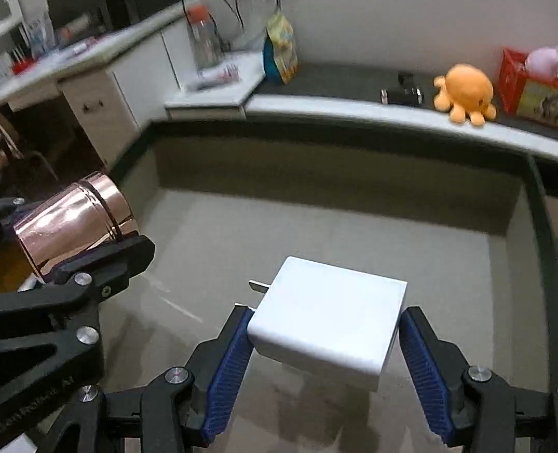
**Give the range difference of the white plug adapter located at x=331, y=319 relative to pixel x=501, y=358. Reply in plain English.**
Depth difference is -2.3 cm.

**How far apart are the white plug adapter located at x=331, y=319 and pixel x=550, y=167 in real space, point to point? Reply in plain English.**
I'd say 95.8 cm.

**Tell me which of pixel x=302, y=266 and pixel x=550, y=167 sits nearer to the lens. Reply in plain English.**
Pixel x=302, y=266 sits closer.

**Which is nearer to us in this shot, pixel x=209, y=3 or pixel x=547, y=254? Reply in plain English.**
Pixel x=547, y=254 is nearer the lens.

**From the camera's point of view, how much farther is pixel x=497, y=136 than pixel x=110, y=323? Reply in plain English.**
It's 50.4 cm deeper.

